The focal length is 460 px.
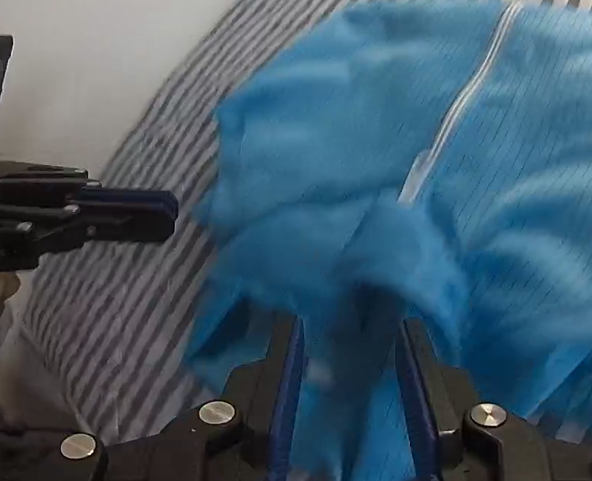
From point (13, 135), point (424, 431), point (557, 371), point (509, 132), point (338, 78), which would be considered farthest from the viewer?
point (13, 135)

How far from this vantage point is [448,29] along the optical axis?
0.270m

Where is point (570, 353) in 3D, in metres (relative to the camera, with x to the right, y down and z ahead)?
(0.101, 0.045, 0.147)

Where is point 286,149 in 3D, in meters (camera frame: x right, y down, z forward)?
(-0.006, -0.058, 0.290)

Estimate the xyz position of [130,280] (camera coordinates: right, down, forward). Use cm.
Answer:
(-13.4, 3.4, 35.7)

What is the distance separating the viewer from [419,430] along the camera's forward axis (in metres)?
0.082

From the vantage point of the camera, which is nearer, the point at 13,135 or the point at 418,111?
the point at 418,111

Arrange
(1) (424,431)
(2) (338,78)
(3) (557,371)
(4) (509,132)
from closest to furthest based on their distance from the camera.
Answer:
(1) (424,431)
(3) (557,371)
(4) (509,132)
(2) (338,78)

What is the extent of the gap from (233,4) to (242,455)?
0.615m

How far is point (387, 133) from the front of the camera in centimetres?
25.4

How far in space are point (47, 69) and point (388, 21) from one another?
389 mm

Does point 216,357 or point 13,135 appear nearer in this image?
point 216,357

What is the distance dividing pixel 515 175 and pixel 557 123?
0.120 ft

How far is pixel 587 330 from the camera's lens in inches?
5.82

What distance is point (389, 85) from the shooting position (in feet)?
0.893

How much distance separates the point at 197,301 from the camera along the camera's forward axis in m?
0.305

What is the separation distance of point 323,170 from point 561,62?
0.151 meters

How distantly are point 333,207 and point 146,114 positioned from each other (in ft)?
1.071

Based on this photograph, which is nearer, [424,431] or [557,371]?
[424,431]

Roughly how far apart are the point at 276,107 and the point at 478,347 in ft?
0.715

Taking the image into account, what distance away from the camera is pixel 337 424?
18.9 centimetres

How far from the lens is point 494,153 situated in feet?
0.691

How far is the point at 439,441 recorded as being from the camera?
7.3cm
